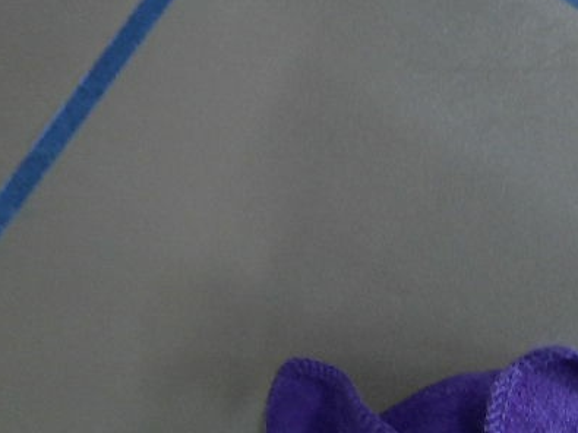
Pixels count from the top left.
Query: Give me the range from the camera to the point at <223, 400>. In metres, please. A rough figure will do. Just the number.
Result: 0.24
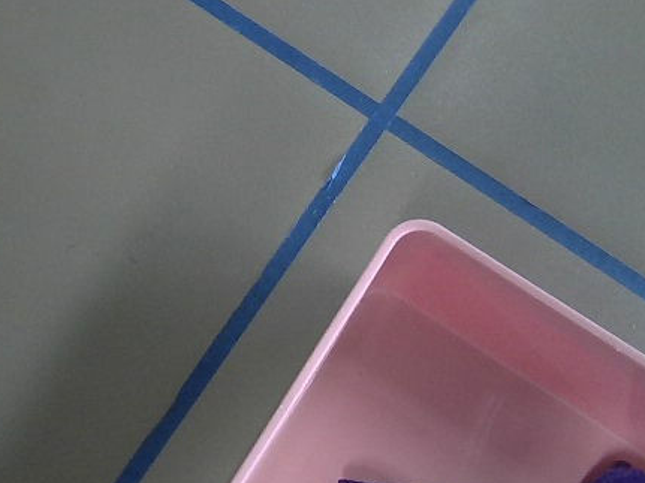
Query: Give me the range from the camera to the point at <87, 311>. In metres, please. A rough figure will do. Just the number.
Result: 0.35
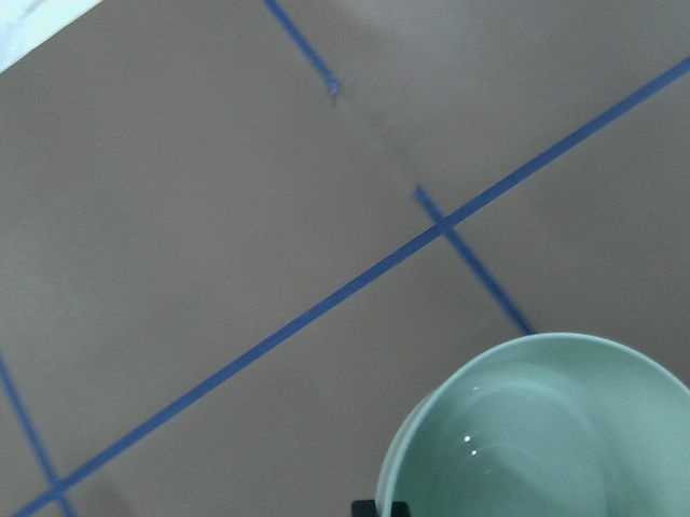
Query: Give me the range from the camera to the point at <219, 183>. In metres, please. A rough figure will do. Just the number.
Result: 0.43
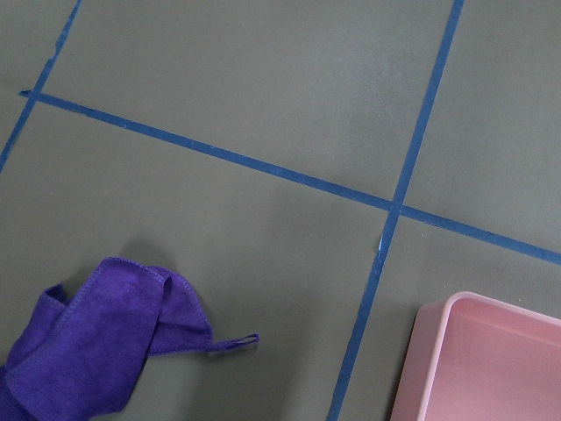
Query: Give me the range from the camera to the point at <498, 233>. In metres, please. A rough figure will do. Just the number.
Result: 0.38
